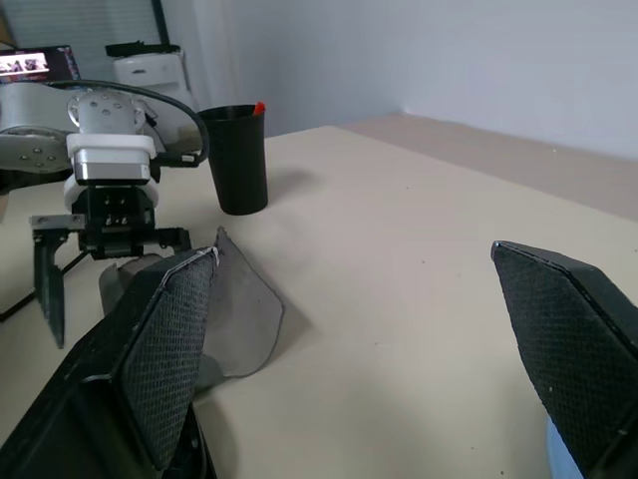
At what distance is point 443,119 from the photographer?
0.809 meters

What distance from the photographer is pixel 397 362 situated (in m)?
0.267

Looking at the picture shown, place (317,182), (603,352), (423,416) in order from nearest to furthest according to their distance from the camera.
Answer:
(603,352) → (423,416) → (317,182)

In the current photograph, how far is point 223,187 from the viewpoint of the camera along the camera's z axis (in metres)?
0.475

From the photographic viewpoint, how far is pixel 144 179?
0.284 m

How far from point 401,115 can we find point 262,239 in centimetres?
58.8

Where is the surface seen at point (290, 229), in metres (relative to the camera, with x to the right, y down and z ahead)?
(-0.029, -0.011, 0.452)

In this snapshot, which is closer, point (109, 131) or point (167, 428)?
point (167, 428)

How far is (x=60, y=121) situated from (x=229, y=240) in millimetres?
195

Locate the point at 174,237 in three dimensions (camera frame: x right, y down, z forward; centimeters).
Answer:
(-11.6, -0.1, 32.5)

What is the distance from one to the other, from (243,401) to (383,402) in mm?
88

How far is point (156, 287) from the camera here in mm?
71

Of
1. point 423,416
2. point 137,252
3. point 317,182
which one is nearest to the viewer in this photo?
point 423,416

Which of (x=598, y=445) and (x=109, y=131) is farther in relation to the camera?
(x=109, y=131)

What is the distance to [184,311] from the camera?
0.079m

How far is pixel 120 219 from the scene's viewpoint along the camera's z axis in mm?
289

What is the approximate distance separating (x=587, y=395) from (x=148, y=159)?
0.960 ft

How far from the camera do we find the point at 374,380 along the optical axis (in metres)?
0.255

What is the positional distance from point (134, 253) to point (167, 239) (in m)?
0.028

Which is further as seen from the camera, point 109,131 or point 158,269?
point 109,131

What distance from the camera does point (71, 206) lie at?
0.295 m

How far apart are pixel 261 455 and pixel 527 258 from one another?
7.50 inches

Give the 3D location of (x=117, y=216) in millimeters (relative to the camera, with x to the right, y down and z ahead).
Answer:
(-145, -16, 287)
